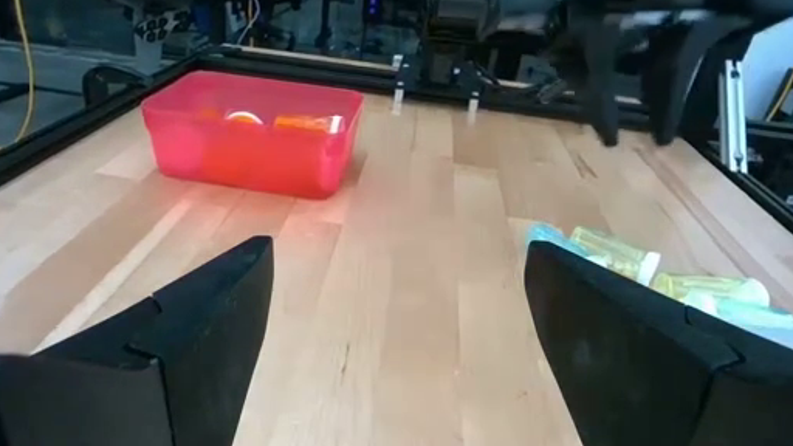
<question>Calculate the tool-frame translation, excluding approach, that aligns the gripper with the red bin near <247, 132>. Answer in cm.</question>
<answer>Shift 10.2 centimetres left and 5.2 centimetres down.</answer>
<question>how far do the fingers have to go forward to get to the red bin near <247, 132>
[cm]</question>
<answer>The red bin near <247, 132> is 30.6 centimetres ahead.</answer>
